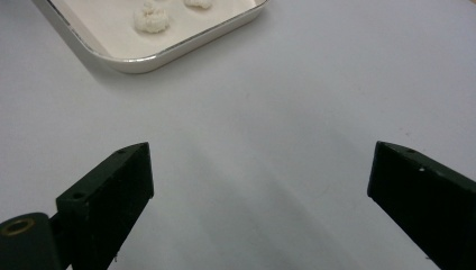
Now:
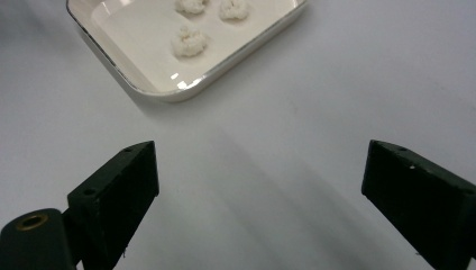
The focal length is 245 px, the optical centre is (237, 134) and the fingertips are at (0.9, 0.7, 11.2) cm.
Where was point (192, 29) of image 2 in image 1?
[156, 7]
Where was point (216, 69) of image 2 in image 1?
[177, 46]
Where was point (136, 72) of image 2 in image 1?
[91, 38]
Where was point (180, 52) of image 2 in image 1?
[141, 26]
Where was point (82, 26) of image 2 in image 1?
out of view
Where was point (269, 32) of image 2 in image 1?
[231, 22]
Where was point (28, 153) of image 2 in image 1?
out of view
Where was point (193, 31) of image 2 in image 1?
[157, 9]
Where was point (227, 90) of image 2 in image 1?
[185, 70]
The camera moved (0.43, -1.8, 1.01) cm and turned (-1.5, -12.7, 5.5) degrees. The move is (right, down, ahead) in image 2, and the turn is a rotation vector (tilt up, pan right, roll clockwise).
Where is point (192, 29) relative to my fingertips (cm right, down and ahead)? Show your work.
Match in image 1: (156, 7)
Lens distortion: small
With the camera's turn undone = (156, 7) rotated by (1.5, 12.7, -5.5) degrees = (201, 11)
Disparity in y = 11 - 29 = -18 px
Pixels from centre = 11 - 134 = -123 px
Depth = (focal length · move down - pixels from centre · move ahead) / disparity = (245 · (-1.8) - (-123) · 1.01) / (-18) = (-441 - (-124.23)) / (-18) = -316.77 / (-18) = 17.6 cm
Right of the camera = (x - centre x) · depth / focal length = (192 - 237) · 17.6 / 245 = -3.2 cm
Down from the camera = (y - centre y) · depth / focal length = (29 - 134) · 17.6 / 245 = -7.5 cm
From the fingertips = (right, down, depth) - fingertips = (-3.2, -7.5, 17.6) - (0.9, 0.7, 11.2) = (-4.1, -8.2, 6.4) cm
Between the fingers? no
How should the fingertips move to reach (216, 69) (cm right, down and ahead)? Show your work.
Match in image 1: (177, 46)
Lens distortion: small
With the camera's turn undone = (177, 46) rotated by (1.5, 12.7, -5.5) degrees = (224, 45)
Disparity in y = 45 - 69 = -24 px
Pixels from centre = 45 - 134 = -89 px
Depth = (focal length · move down - pixels from centre · move ahead) / disparity = (245 · (-1.8) - (-89) · 1.01) / (-24) = (-441 - (-89.89)) / (-24) = -351.11 / (-24) = 14.6 cm
Right of the camera = (x - centre x) · depth / focal length = (216 - 237) · 14.6 / 245 = -1.3 cm
Down from the camera = (y - centre y) · depth / focal length = (69 - 134) · 14.6 / 245 = -3.9 cm
From the fingertips = (right, down, depth) - fingertips = (-1.3, -3.9, 14.6) - (0.9, 0.7, 11.2) = (-2.2, -4.6, 3.4) cm
Between the fingers? no
